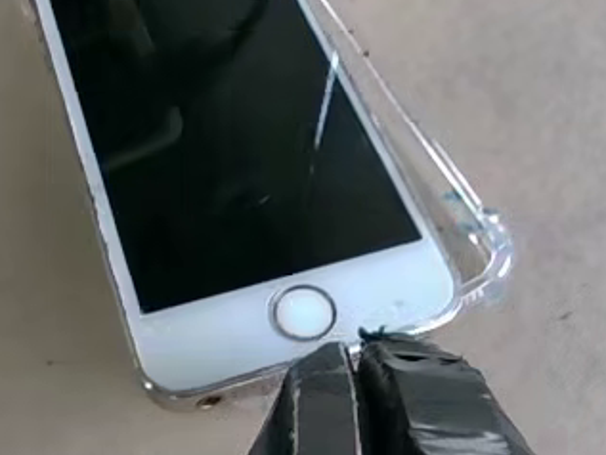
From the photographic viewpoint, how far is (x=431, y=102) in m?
0.175

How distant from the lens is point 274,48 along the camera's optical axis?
0.174m

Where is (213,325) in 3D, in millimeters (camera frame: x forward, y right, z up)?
(139, -17, -18)

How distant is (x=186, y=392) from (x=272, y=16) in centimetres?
9.2

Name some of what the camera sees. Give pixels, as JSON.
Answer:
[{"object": "clear plastic phone case", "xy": [454, 220]}]

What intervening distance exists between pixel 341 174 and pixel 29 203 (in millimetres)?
66

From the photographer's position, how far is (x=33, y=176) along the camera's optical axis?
16.4 centimetres

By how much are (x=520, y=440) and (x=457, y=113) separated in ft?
0.369

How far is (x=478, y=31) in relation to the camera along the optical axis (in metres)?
0.186

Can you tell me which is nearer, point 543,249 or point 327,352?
point 327,352

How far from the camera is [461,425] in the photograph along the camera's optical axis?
71 millimetres

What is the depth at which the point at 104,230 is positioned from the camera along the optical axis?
0.487 feet

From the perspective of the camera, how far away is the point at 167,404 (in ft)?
0.448

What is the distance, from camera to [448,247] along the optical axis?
15.6 centimetres

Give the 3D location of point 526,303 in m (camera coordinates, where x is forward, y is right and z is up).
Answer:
(0.150, 0.044, -0.015)

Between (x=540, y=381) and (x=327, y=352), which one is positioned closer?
(x=327, y=352)

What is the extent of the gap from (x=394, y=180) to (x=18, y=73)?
9.2cm

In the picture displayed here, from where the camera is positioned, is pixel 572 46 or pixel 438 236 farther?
pixel 572 46
